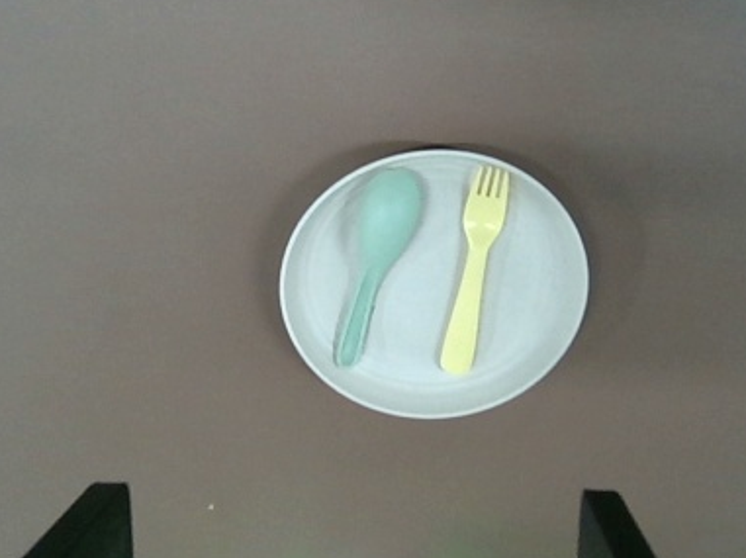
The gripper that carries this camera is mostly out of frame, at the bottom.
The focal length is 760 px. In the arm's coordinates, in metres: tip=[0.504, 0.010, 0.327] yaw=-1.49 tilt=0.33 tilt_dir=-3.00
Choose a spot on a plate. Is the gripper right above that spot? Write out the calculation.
Plate: pixel (537, 267)
Going straight down, the gripper lands at: (375, 129)
Error right in the image ≈ 0.104 m
Error up in the image ≈ -0.098 m
Image right, in the arm's axes = (cos(yaw), sin(yaw)) = (cos(-1.49), sin(-1.49)) = (0.081, -0.997)
Image up, in the arm's axes = (-sin(yaw), cos(yaw)) = (0.997, 0.081)
Move = error right * image right + error up * image up = 0.104 * (0.081, -0.997) + (-0.098) * (0.997, 0.081) = (-0.089, -0.112) m
New position = tip + move = (0.504, 0.010) + (-0.089, -0.112) = (0.415, -0.102) m
Distance to move = sqrt((-0.089)^2 + (-0.112)^2) = 0.143 m
Lined up (within 0.02 m)? 0.143 >= 0.02, so no
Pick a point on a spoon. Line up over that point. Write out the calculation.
Spoon: pixel (392, 198)
Going straight down, the gripper lands at: (375, 129)
Error right in the image ≈ 0.009 m
Error up in the image ≈ -0.038 m
Image right, in the arm's axes = (cos(yaw), sin(yaw)) = (cos(-1.49), sin(-1.49)) = (0.081, -0.997)
Image up, in the arm's axes = (-sin(yaw), cos(yaw)) = (0.997, 0.081)
Move = error right * image right + error up * image up = 0.009 * (0.081, -0.997) + (-0.038) * (0.997, 0.081) = (-0.037, -0.012) m
New position = tip + move = (0.504, 0.010) + (-0.037, -0.012) = (0.467, -0.002) m
Distance to move = sqrt((-0.037)^2 + (-0.012)^2) = 0.039 m
Lined up before the move (within 0.02 m)? 0.039 >= 0.02, so no
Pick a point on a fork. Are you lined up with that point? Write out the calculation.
Fork: pixel (488, 192)
Going straight down, the gripper lands at: (375, 129)
Error right in the image ≈ 0.069 m
Error up in the image ≈ -0.041 m
Image right, in the arm's axes = (cos(yaw), sin(yaw)) = (cos(-1.49), sin(-1.49)) = (0.081, -0.997)
Image up, in the arm's axes = (-sin(yaw), cos(yaw)) = (0.997, 0.081)
Move = error right * image right + error up * image up = 0.069 * (0.081, -0.997) + (-0.041) * (0.997, 0.081) = (-0.035, -0.072) m
New position = tip + move = (0.504, 0.010) + (-0.035, -0.072) = (0.469, -0.062) m
Distance to move = sqrt((-0.035)^2 + (-0.072)^2) = 0.080 m
Lined up (within 0.02 m)? 0.080 >= 0.02, so no
